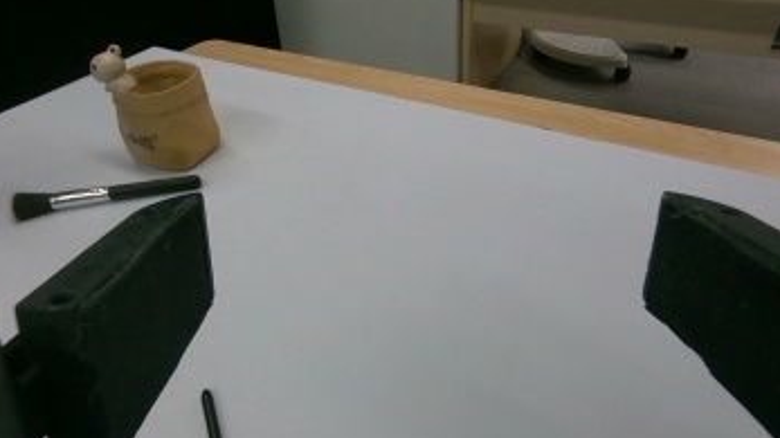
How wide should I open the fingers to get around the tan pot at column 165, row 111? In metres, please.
0.078 metres
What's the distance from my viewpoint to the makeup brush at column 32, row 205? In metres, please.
0.387 metres
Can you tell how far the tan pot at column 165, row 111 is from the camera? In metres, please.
0.395 metres
